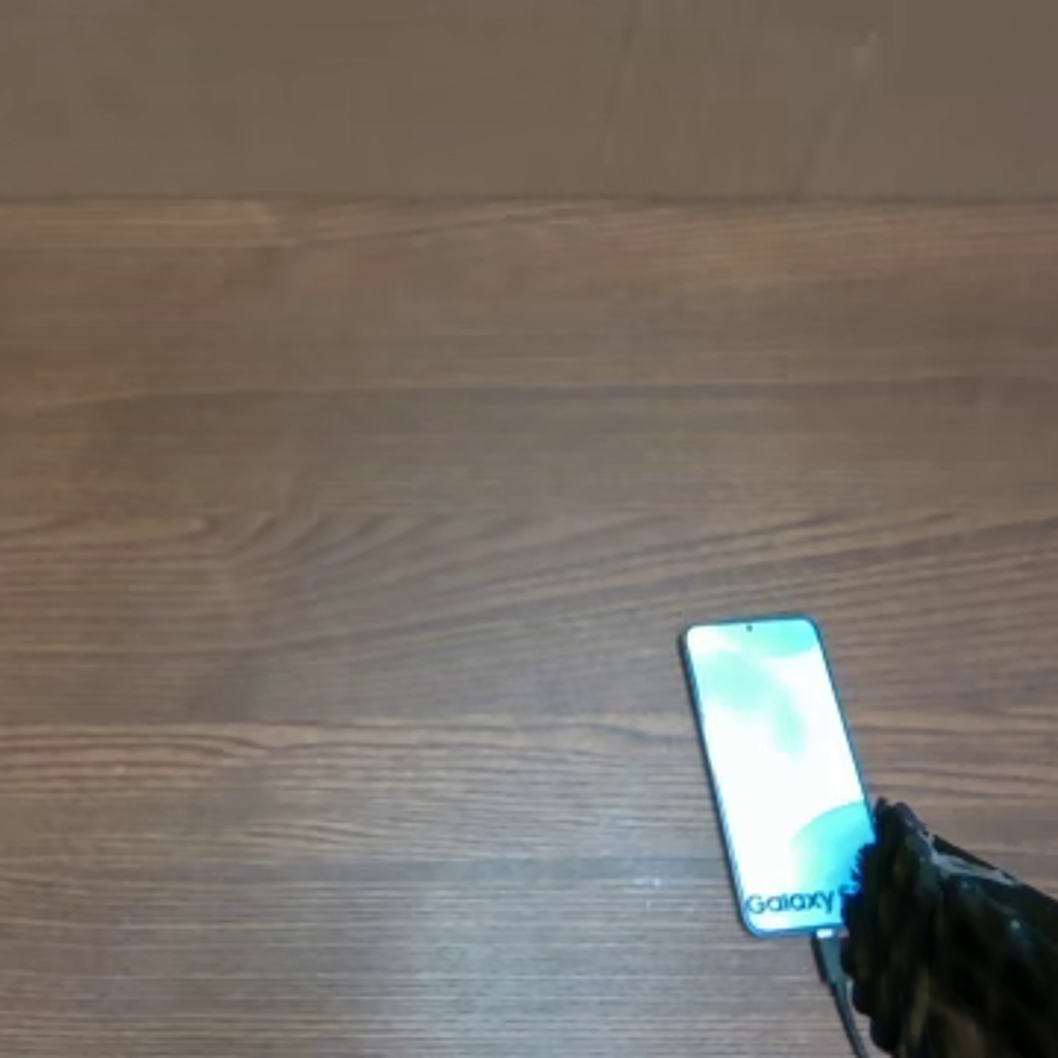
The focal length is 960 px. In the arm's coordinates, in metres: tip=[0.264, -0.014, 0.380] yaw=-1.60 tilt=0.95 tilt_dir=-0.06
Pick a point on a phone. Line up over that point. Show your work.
Phone: at (774, 733)
Going straight down, the gripper lands at: (372, 1006)
Error right in the picture ≈ 0.204 m
Error up in the picture ≈ 0.129 m
Picture right, in the arm's axes = (cos(yaw), sin(yaw)) = (cos(-1.60), sin(-1.60)) = (-0.029, -1.000)
Picture up, in the arm's axes = (-sin(yaw), cos(yaw)) = (1.000, -0.029)
Move = error right · picture right + error up · picture up = 0.204 · (-0.029, -1.000) + 0.129 · (1.000, -0.029) = (0.123, -0.208) m
New position = tip + move = (0.264, -0.014) + (0.123, -0.208) = (0.387, -0.222) m
Length of the move = √(0.123² + (-0.208)²) = 0.242 m
Already lined up (within 0.02 m)? 0.242 ≥ 0.02, so no
